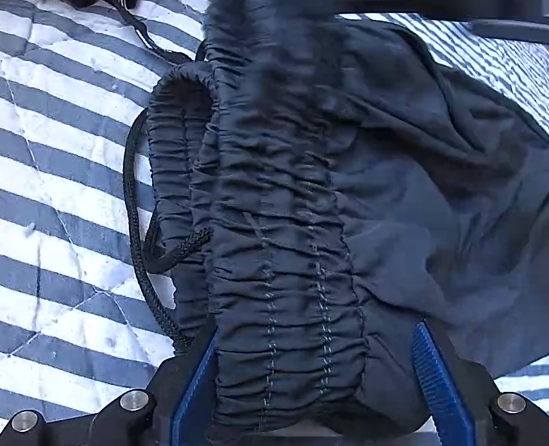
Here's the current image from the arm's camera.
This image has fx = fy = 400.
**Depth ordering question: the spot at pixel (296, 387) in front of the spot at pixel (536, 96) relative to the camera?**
yes

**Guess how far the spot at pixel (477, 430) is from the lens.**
The camera is 65 mm from the spot at pixel (477, 430).

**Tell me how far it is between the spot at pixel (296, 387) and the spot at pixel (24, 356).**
Roughly 100 mm.

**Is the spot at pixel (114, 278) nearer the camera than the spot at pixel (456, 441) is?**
no

